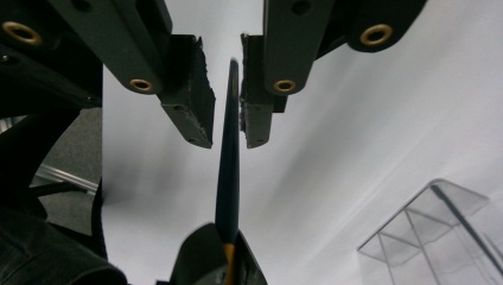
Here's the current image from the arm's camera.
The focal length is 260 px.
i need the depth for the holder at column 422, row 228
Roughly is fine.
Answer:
0.22 m
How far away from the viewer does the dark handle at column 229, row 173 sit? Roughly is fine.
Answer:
0.08 m
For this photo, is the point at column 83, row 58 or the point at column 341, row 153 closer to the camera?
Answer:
the point at column 341, row 153
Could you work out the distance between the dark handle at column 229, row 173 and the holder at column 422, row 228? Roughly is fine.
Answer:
0.22 m
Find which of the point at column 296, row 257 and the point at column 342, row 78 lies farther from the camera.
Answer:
the point at column 296, row 257
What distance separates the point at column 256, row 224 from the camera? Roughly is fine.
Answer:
0.30 m
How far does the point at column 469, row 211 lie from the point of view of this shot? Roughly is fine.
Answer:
0.20 m
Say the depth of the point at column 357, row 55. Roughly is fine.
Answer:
0.18 m
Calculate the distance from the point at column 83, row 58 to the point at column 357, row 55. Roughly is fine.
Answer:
0.32 m
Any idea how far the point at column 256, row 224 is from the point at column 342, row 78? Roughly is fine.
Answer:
0.18 m
